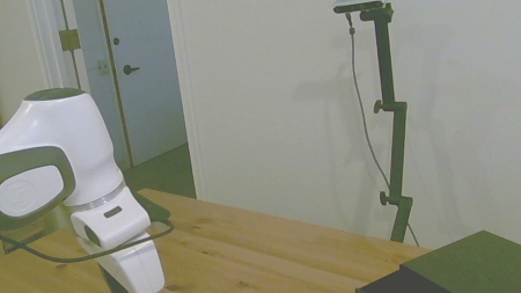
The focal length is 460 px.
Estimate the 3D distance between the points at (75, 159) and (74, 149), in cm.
1.1
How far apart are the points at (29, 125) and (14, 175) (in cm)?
6.1
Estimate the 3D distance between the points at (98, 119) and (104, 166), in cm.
5.6
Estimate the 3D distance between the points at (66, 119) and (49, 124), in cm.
1.9
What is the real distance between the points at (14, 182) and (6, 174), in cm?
1.1
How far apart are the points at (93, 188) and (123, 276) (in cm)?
11.7
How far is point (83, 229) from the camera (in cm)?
54.4
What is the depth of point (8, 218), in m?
0.467
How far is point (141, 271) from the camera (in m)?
0.530
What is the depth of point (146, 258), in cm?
53.3
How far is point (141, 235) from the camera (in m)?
0.540
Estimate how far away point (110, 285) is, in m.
0.671
